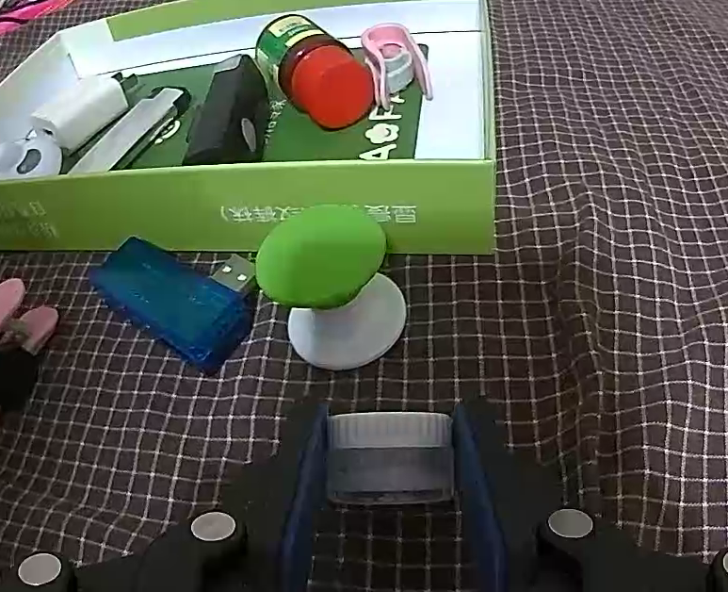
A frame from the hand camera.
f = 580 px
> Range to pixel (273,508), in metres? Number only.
0.085
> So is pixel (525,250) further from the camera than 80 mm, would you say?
yes
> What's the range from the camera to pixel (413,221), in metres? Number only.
0.161
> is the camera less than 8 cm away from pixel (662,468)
no
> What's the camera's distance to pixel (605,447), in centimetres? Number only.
12.5
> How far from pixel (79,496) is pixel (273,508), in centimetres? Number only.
8.8
